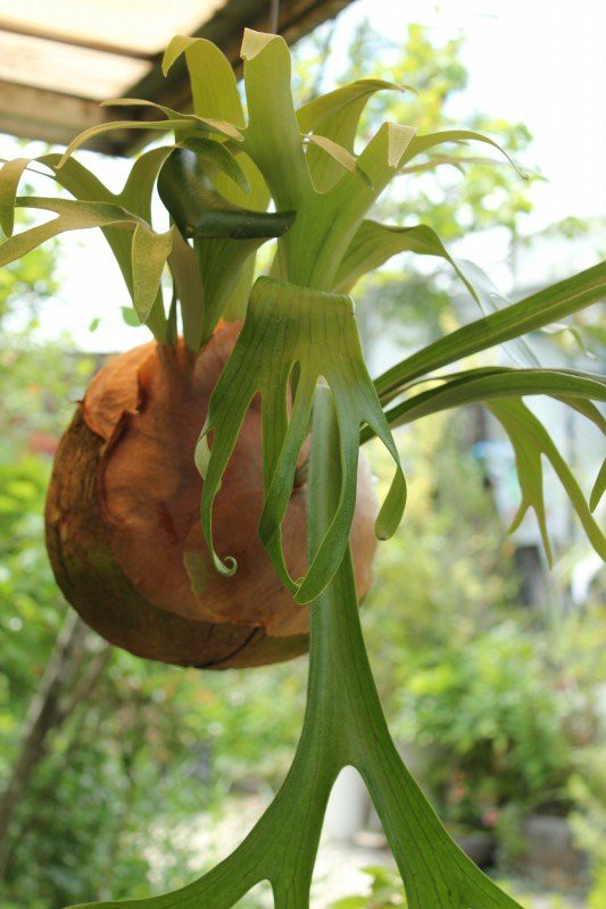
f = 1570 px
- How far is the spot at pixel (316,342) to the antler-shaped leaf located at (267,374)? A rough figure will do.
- 4 centimetres.
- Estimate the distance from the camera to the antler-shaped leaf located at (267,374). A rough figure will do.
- 94 centimetres.
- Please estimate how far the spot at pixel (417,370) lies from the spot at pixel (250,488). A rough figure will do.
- 14 centimetres.
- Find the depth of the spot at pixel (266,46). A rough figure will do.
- 96 centimetres.
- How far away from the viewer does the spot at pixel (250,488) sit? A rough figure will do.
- 105 centimetres.
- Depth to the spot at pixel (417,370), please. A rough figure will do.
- 107 centimetres.
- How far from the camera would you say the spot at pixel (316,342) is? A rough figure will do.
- 94 centimetres.
